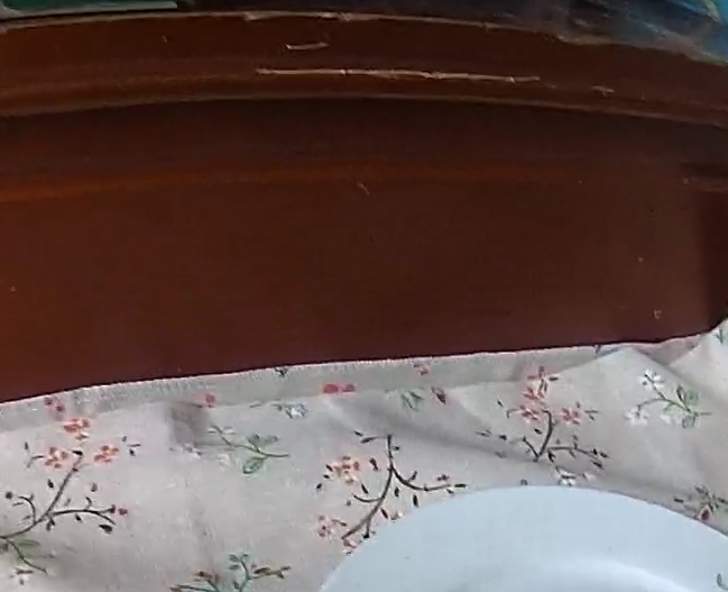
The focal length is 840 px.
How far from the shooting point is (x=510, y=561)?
0.276 metres

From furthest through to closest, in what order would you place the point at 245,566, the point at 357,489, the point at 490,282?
the point at 490,282 > the point at 357,489 > the point at 245,566

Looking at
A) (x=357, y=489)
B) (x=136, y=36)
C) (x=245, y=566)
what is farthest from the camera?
(x=357, y=489)

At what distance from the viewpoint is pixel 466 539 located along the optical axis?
278 mm

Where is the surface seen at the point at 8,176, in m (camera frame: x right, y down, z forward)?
(-0.118, -0.044, 0.264)

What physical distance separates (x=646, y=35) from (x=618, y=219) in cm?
8.3

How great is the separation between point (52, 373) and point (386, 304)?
0.450 feet

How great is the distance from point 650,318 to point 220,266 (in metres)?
0.211

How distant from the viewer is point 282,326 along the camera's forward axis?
0.335 m

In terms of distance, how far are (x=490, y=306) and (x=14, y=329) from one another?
0.197 m

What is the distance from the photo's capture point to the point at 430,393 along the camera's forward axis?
0.362 m

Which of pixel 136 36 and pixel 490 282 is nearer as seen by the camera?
pixel 136 36

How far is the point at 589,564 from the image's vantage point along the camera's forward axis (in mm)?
280

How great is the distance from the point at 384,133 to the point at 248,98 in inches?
2.25

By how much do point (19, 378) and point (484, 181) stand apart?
195 mm

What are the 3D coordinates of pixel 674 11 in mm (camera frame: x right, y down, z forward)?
(171, -168, 435)

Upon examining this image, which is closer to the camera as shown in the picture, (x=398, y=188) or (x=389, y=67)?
(x=389, y=67)

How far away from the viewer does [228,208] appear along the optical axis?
299mm

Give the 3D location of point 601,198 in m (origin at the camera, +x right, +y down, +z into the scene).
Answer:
(0.100, -0.044, 0.348)

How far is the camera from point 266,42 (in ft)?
0.840

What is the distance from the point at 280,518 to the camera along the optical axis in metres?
0.289

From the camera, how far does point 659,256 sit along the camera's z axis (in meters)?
0.376
